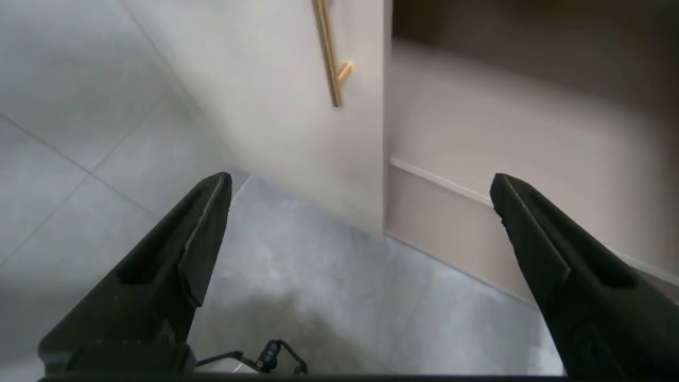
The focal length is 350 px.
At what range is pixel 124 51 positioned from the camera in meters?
0.557

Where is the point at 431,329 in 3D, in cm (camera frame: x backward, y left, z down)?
(-73.4, -19.8, 29.6)

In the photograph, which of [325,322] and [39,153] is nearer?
[39,153]

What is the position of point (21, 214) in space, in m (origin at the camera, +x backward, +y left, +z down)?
(-0.542, 0.502, 0.038)

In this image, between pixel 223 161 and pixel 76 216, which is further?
pixel 223 161

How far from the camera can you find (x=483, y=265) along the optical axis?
70.3 cm

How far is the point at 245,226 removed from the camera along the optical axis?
915 millimetres

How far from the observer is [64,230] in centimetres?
60.8

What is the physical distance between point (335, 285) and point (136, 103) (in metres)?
0.556

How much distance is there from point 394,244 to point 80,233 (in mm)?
636

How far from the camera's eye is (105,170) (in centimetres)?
62.0

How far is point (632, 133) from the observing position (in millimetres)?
487

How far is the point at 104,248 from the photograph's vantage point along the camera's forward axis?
0.692 meters

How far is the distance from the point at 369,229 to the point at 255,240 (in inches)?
12.05

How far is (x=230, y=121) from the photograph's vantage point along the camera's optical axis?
0.656 meters

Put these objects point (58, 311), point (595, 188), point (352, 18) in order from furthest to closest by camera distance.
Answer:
point (58, 311)
point (595, 188)
point (352, 18)

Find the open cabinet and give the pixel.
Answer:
(530,48)

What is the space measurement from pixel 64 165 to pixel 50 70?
0.498 feet
